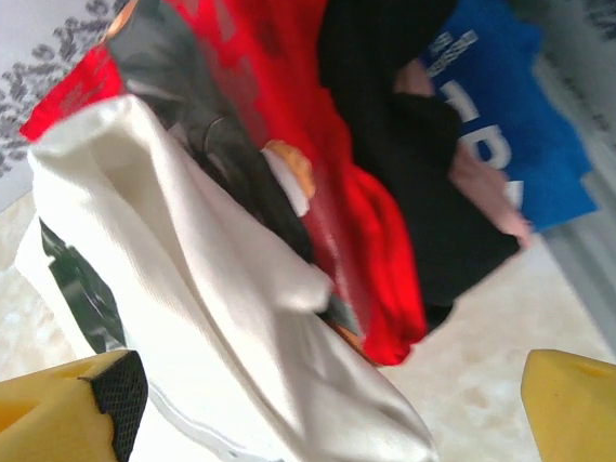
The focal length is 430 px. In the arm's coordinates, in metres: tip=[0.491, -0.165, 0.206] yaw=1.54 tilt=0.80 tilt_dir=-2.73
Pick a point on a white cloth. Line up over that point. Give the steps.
White cloth: pixel (219, 301)
Going straight down, the gripper lands at: (422, 348)
Gap right in the picture ~ -0.051 m
Gap up in the picture ~ 0.016 m
Picture right, in the arm's axes = (cos(yaw), sin(yaw)) = (cos(1.54), sin(1.54)) = (0.031, 1.000)
Picture up, in the arm's axes = (-sin(yaw), cos(yaw)) = (-1.000, 0.031)
Move = gap right * picture right + gap up * picture up = -0.051 * (0.031, 1.000) + 0.016 * (-1.000, 0.031) = (-0.018, -0.051) m
New position = tip + move = (0.491, -0.165) + (-0.018, -0.051) = (0.473, -0.216) m
Distance to move = sqrt((-0.018)**2 + (-0.051)**2) = 0.054 m
Lined up before moving (within 0.02 m)? 0.054 >= 0.02, so no
